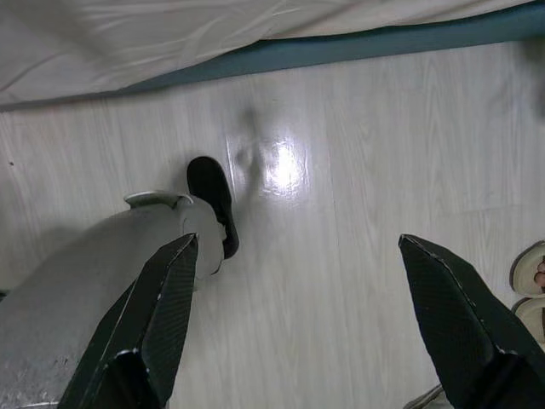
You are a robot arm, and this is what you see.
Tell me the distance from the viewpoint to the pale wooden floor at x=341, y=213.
Depth: 663 millimetres.
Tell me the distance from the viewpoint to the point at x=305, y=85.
Depth: 617 millimetres.
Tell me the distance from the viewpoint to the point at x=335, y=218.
Depth: 664 millimetres.
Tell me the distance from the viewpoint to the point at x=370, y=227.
Depth: 673 millimetres.
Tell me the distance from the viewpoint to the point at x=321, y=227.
Depth: 665 millimetres.
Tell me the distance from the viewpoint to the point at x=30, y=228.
Depth: 620 millimetres.
